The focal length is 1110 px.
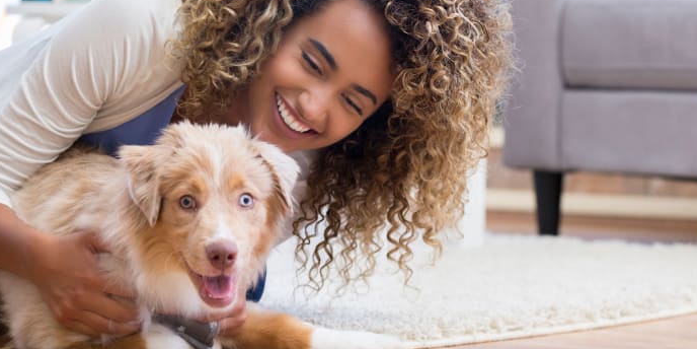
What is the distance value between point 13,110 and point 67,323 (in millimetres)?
379

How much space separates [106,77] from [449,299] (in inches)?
34.0

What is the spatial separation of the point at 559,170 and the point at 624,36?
1.57 ft

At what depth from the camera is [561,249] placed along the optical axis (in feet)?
10.6

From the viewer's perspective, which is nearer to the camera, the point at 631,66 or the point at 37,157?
the point at 37,157

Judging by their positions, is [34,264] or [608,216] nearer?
[34,264]

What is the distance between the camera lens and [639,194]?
15.2 feet

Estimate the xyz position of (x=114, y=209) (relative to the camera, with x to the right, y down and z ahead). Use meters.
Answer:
(-0.33, 0.05, 1.55)

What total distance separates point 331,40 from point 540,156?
6.05 ft

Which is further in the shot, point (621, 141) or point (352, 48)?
point (621, 141)

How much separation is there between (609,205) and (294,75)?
3.17 m

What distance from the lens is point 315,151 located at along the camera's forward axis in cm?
209

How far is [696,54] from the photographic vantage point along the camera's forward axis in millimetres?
3224

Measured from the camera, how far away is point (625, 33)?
3.29 meters

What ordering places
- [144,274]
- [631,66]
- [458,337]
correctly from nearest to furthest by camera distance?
[144,274] → [458,337] → [631,66]

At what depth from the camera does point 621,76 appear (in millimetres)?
3341

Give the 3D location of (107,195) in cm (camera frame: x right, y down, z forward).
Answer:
(-35, 3, 159)

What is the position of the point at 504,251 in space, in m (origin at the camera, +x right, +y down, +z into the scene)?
(0.44, 0.22, 3.15)

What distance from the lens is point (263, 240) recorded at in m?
1.62

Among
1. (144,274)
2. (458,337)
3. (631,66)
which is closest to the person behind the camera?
(144,274)

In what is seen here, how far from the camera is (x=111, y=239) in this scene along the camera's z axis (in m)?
1.56

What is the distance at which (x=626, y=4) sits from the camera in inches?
130

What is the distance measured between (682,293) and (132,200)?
134 cm
